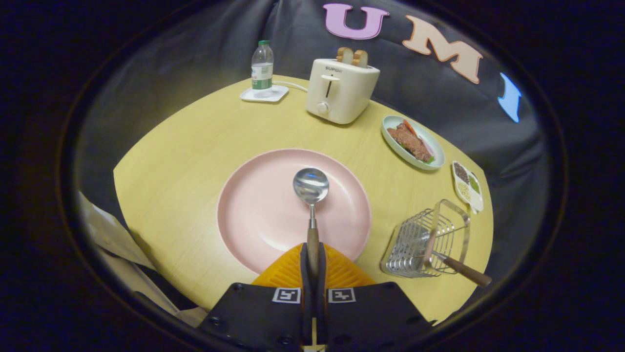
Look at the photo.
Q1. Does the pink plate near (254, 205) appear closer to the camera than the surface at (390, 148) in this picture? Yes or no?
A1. yes

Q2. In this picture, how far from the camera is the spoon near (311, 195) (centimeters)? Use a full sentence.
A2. The distance from the camera to the spoon near (311, 195) is 19.6cm.

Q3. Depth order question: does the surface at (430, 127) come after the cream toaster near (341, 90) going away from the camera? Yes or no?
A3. yes

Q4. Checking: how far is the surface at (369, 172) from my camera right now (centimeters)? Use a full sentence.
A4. The range from the camera to the surface at (369, 172) is 29.4cm.

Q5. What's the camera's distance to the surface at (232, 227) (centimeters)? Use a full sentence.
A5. From the look of it, the surface at (232, 227) is 18.4cm from the camera.

